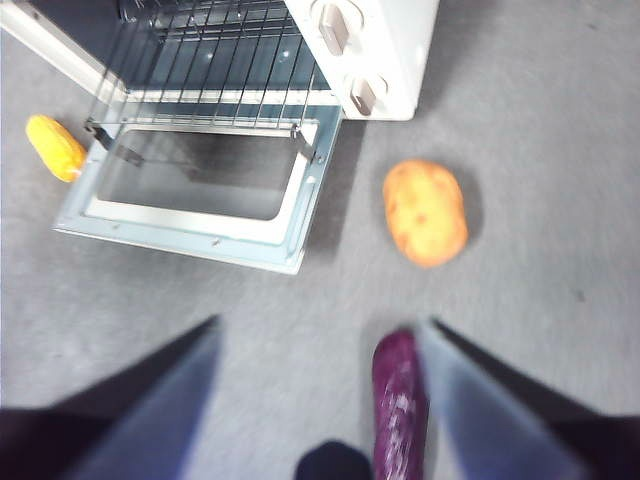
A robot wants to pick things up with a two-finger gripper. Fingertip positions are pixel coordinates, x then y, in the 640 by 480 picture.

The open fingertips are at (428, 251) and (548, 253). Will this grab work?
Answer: No

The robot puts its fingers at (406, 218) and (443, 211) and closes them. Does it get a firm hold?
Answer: No

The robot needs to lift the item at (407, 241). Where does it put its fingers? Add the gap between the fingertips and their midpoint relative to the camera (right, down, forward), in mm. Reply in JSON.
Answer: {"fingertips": [[376, 224], [476, 204]], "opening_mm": 83, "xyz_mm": [81, -20, 376]}

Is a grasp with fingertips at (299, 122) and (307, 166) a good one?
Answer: Yes

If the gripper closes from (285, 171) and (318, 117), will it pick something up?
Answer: No

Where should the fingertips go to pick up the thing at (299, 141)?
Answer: [[300, 173], [304, 116]]

